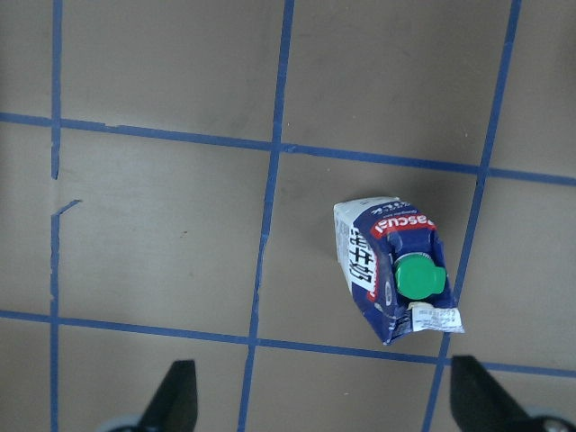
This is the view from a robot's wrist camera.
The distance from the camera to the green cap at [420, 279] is 0.298 m.
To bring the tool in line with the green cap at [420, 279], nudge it right.
